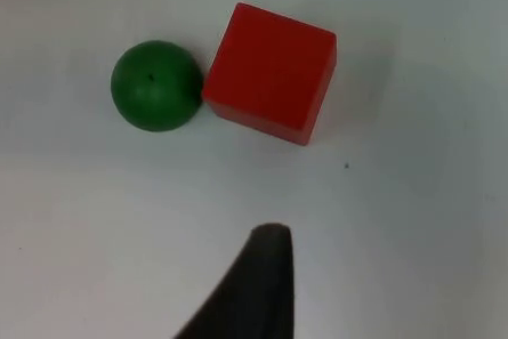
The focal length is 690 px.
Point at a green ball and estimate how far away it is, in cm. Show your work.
Pixel: (156, 82)
Endpoints: (156, 41), (156, 130)
Size in the image = 130 - 41 = 89 px
True size ≈ 4.3 cm
Depth = focal length * true size / size in the image = 690 * 4.3 / 89 = 33.3 cm
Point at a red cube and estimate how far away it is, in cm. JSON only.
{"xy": [271, 73], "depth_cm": 31.7}
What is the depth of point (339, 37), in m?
0.374
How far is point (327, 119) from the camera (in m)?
0.362
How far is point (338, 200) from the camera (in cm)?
35.2
